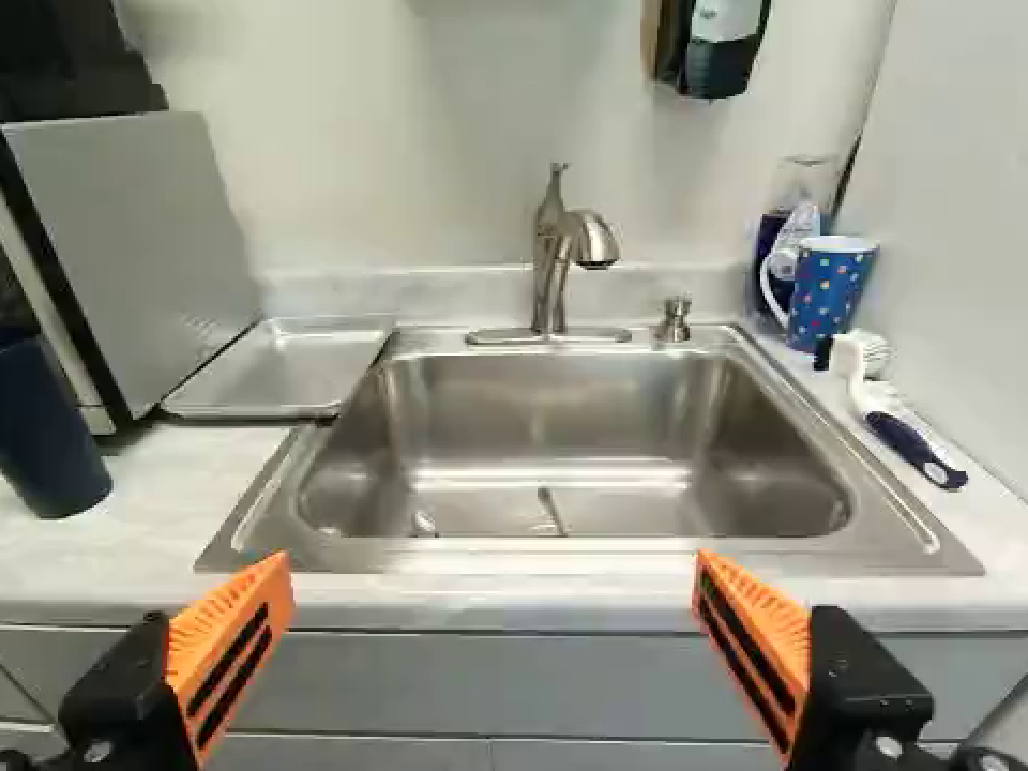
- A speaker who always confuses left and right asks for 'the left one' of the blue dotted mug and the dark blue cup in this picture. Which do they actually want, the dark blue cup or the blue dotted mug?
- the blue dotted mug
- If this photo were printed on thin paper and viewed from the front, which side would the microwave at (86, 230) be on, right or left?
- left
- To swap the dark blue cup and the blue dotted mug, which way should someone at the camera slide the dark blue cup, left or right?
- right
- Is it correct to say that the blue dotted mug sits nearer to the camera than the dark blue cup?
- no
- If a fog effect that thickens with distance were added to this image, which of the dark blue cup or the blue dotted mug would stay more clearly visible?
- the dark blue cup
